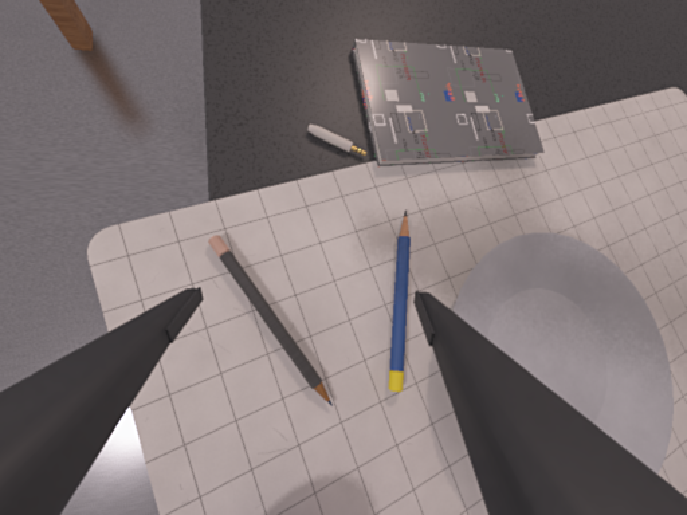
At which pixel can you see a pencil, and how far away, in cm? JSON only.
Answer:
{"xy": [269, 317], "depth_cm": 20.4}

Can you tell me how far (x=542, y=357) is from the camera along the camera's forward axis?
25.5 cm

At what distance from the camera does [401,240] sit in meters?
0.240

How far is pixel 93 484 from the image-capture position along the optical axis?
83.3cm

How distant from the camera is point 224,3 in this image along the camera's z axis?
258 mm

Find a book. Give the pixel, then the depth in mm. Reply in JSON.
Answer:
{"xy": [443, 103], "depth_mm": 278}

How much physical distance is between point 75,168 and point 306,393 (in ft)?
4.023

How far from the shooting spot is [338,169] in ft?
0.822

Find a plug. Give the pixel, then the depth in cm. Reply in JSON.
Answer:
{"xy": [333, 138], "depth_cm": 24.7}

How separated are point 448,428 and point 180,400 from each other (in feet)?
0.624

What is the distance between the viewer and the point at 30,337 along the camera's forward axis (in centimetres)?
86.8

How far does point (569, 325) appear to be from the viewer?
26.8cm

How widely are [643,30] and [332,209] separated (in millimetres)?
526

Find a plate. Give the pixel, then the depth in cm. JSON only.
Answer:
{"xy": [577, 334], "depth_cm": 26.8}

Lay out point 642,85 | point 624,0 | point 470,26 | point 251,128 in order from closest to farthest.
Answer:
1. point 251,128
2. point 470,26
3. point 642,85
4. point 624,0

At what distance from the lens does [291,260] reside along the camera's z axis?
0.735ft

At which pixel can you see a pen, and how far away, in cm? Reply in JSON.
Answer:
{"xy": [400, 309], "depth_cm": 22.6}

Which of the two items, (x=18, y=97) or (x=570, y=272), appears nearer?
(x=570, y=272)

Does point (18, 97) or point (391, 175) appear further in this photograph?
point (18, 97)

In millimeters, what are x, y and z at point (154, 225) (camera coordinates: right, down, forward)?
(-130, -22, 206)

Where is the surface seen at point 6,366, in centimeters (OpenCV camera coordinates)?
(-94.8, 30.7, 84.1)

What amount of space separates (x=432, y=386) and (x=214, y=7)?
0.360 meters
